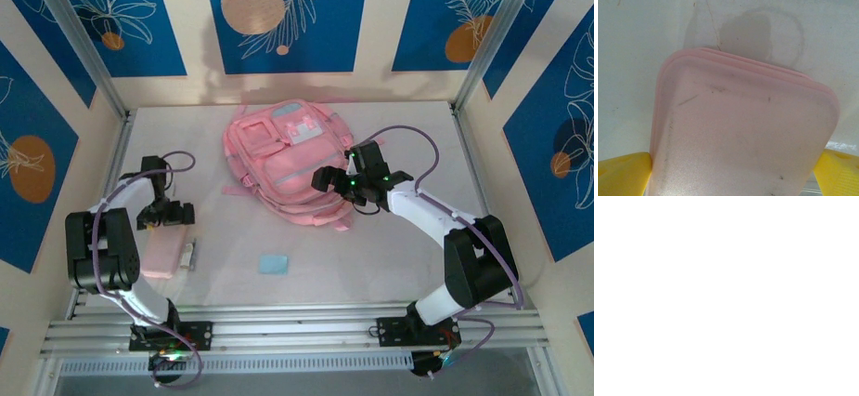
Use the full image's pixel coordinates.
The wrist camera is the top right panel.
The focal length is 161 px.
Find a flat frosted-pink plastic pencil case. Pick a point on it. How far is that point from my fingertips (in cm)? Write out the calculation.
Where the fingertips would meet: pixel (731, 157), depth ≈ 9.4 cm
Flat frosted-pink plastic pencil case: pixel (740, 135), depth ≈ 8.4 cm
Forward = object depth - fingertip depth = 8.4 - 9.4 = -1.0 cm
Right of the fingertips ≈ 0.5 cm
Down from the fingertips ≈ -1.5 cm
Total distance = sqrt(forward^2 + right^2 + down^2) = sqrt((-1.0)^2 + 0.5^2 + (-1.5)^2) = 1.9 cm
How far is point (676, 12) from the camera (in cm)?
8.9
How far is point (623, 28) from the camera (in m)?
0.10
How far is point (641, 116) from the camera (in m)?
0.11
